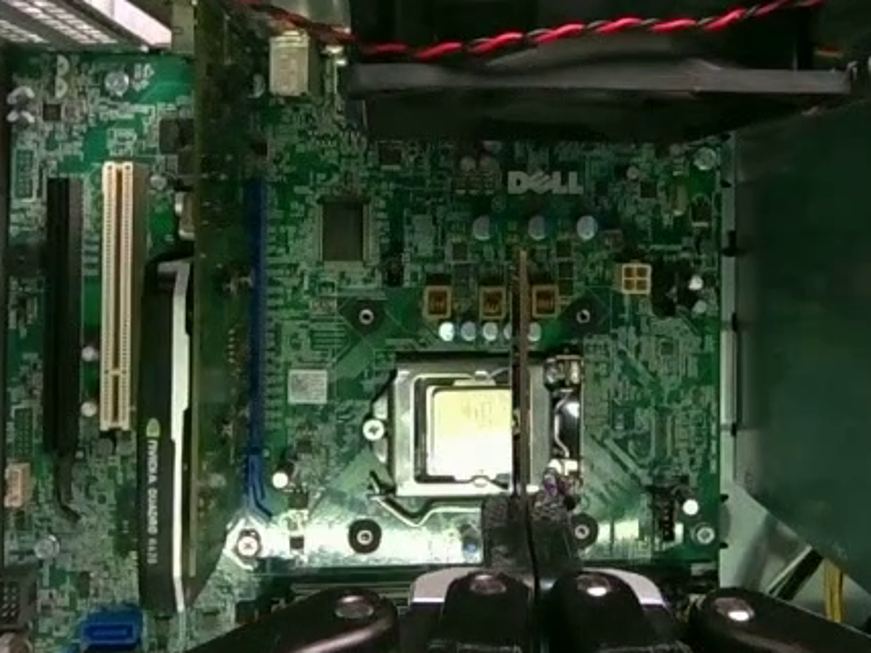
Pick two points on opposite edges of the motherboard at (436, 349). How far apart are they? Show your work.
Actual span ≈ 24.2 cm
Edges: (9, 349), (719, 349)
Span in pixels = 719 - 9 = 710 px
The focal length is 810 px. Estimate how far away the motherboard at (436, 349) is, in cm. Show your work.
Distance from the camera = focal length · actual span / span in pixels = 810 · 24.2 / 710 = 27.6 cm
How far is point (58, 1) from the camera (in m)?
0.209
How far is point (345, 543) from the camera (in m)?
0.274
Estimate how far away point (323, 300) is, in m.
0.276
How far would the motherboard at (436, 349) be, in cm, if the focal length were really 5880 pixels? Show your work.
Distance from the camera = focal length · actual span / span in pixels = 5880 · 24.2 / 710 = 200.4 cm
